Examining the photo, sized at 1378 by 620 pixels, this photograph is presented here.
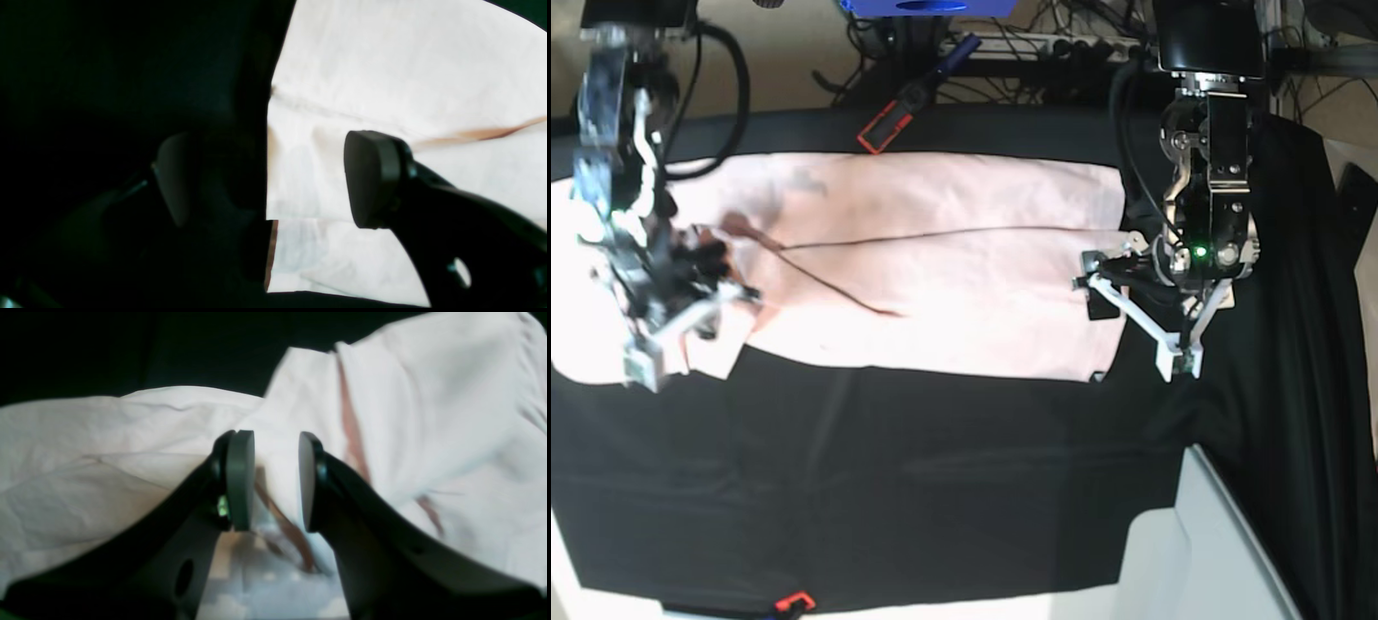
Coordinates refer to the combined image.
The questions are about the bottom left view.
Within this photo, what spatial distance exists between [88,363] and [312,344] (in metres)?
0.245

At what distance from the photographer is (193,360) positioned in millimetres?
248

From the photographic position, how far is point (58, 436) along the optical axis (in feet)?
0.839

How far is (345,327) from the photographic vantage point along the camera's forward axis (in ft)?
0.767

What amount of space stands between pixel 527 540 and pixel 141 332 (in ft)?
1.386

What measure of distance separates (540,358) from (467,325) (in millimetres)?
77

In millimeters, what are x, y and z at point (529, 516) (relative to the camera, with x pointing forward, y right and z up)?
(198, 220, -44)

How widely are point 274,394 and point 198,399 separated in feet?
0.264

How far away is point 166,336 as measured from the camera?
252mm

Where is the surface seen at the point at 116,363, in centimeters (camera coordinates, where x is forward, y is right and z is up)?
(25.6, -17.3, 11.3)

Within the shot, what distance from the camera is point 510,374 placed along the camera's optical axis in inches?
7.69

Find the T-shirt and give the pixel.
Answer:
(426, 398)

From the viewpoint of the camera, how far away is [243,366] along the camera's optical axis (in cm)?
24.0

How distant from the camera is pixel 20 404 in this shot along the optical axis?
0.855 ft

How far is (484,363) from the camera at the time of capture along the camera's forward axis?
0.197 m
